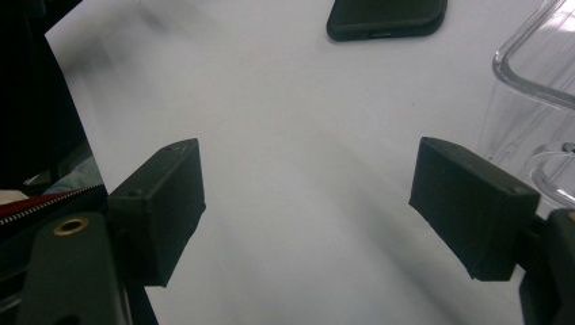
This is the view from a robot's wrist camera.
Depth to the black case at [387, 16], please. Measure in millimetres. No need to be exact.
That's 194 millimetres.

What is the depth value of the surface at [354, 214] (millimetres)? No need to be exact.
About 150 millimetres from the camera.

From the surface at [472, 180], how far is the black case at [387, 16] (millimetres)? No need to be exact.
Close to 157 millimetres.

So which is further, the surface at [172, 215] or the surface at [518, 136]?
The surface at [518, 136] is the farther one.

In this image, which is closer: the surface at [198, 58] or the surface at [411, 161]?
Should be the surface at [411, 161].

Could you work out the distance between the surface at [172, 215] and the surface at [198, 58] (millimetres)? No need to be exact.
approx 226 millimetres

